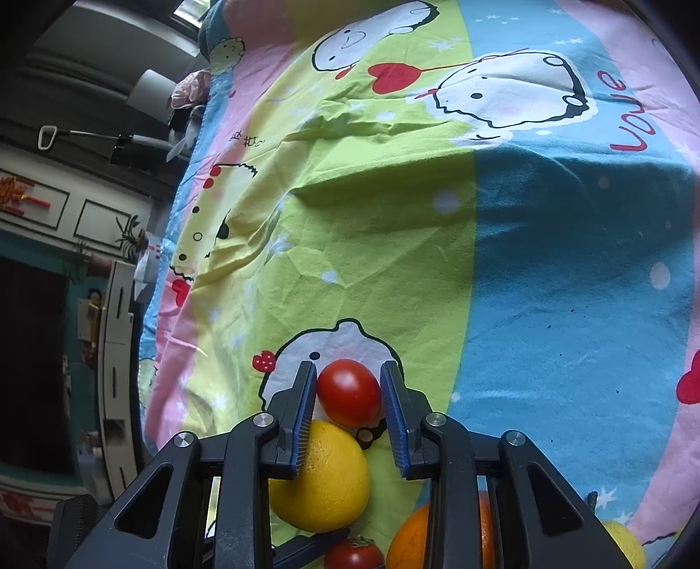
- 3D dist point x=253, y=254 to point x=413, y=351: 5.5 in
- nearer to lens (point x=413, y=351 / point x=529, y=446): point x=529, y=446
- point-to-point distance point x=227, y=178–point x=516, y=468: 12.4 in
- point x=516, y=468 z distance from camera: 2.0 in
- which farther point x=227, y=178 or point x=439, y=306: point x=227, y=178
